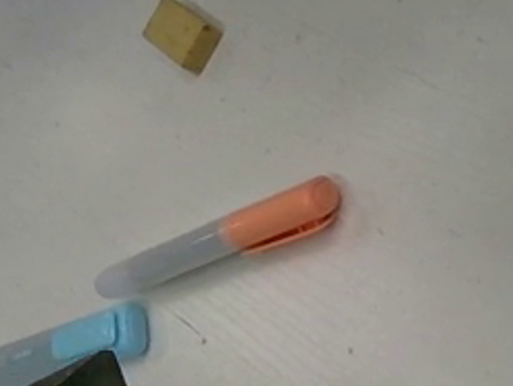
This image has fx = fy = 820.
1. If the photo is revealed on screen with an upward wipe, which of the small tan block at x=180, y=30 or the orange-capped pen at x=301, y=211 shows up first?
The orange-capped pen.
2. If a plate must go to the right of both the small tan block at x=180, y=30 and the orange-capped pen at x=301, y=211 in the image, which one must it go beside, the small tan block at x=180, y=30 or the orange-capped pen at x=301, y=211?
The orange-capped pen.
3. Would a hand coming straight in from the right edge of the frame pass the small tan block at x=180, y=30's horizontal position before reaching the orange-capped pen at x=301, y=211's?
No.
4. Starting a slow upward pan at the bottom of the picture, which would a viewer see before the other: the orange-capped pen at x=301, y=211 or the small tan block at x=180, y=30?
The orange-capped pen.
